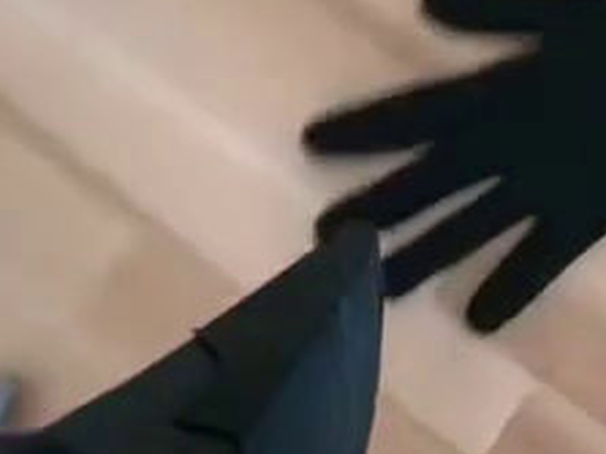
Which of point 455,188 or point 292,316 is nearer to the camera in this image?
point 292,316

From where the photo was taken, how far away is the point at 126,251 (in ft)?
1.215

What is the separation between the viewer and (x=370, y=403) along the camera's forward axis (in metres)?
0.100

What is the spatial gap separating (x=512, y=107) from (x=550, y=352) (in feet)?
0.332

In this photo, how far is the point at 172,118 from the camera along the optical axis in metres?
0.375

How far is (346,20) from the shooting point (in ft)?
1.227

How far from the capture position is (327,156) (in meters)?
0.360

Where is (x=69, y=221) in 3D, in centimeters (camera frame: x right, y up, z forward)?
(-8.8, 0.4, 37.3)

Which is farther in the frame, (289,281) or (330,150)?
(330,150)

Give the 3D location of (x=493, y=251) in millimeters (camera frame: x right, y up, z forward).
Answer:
(78, -10, 356)

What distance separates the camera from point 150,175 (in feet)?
1.224

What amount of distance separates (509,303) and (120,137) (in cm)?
17.0

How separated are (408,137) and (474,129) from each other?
27 millimetres

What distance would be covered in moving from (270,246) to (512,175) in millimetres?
101

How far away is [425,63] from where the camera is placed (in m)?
0.369

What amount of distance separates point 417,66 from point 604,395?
157mm

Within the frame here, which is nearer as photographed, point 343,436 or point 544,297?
point 343,436

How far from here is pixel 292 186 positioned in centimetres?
36.8

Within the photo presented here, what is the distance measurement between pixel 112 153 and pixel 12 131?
0.131 ft

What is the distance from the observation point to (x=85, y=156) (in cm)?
37.6

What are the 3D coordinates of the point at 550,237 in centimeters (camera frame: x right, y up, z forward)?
(10.0, -0.5, 34.6)
